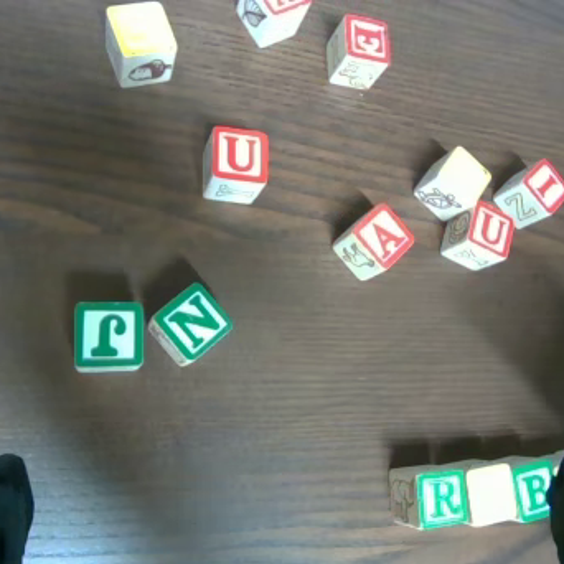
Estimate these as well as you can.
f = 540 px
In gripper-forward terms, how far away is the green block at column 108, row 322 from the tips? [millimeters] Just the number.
147
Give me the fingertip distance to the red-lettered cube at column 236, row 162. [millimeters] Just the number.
220
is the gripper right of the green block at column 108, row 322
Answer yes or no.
yes
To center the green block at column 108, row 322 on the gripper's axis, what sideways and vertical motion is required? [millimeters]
left: 82, then down: 48
